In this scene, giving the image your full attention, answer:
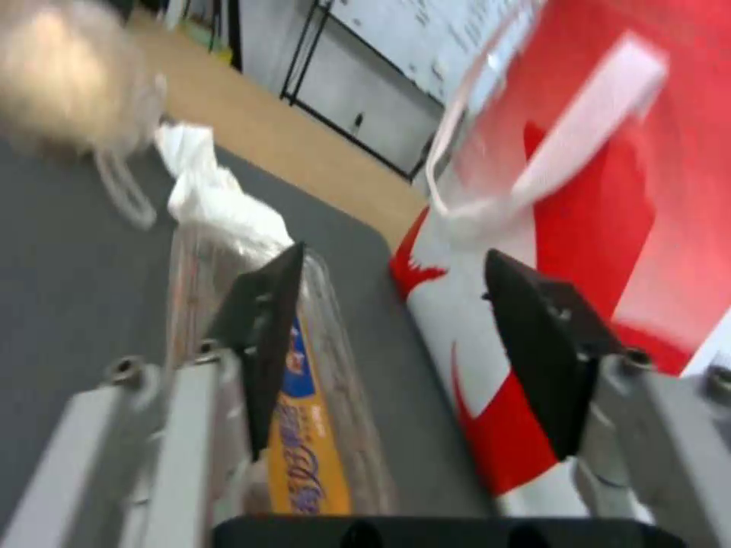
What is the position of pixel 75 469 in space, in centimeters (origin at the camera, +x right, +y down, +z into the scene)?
(-4.7, 2.4, 6.0)

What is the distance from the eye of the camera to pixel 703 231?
198 mm

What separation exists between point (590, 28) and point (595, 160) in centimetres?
6.0

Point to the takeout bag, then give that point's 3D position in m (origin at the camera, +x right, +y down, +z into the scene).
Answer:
(609, 191), at (0.144, -0.038, 0.216)

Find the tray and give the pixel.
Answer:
(312,457)

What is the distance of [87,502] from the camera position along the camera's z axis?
0.058 meters

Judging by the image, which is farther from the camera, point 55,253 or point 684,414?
point 55,253

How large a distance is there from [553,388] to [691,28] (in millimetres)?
197

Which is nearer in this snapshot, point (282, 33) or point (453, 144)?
point (453, 144)

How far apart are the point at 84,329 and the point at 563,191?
0.281 metres

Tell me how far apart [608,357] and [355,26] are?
3009mm

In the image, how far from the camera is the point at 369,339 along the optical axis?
1.115 ft

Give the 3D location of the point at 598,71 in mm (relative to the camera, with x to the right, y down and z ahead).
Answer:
(128, -85, 202)

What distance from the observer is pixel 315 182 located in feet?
1.694

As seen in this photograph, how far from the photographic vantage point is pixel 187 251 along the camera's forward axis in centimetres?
26.4

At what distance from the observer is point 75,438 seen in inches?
2.53

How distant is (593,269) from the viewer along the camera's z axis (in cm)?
22.3

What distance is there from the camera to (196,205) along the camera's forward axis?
27.8 cm

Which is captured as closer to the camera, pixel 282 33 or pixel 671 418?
pixel 671 418
